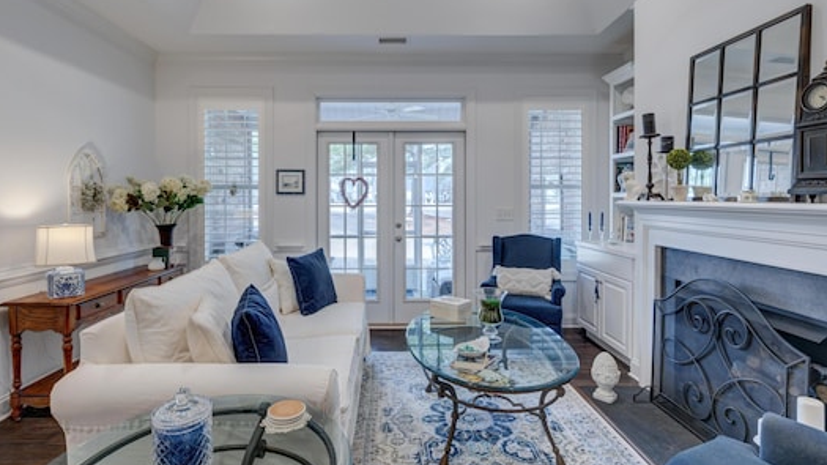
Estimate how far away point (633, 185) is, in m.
3.10
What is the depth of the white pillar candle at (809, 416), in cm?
170.6
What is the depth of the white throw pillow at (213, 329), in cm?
172.6
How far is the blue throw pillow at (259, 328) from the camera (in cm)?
173.4
